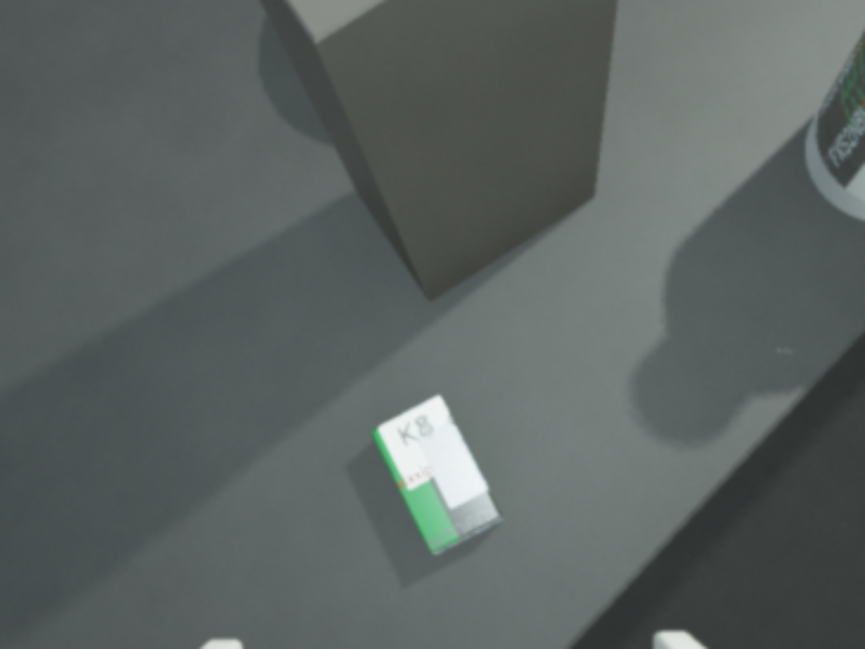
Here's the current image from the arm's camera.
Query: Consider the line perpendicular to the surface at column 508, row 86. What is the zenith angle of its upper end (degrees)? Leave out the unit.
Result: 90
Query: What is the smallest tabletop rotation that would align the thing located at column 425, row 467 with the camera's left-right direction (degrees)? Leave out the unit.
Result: 63
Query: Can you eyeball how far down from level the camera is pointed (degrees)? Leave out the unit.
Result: 72
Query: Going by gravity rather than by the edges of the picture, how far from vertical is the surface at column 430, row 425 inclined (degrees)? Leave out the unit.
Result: 90
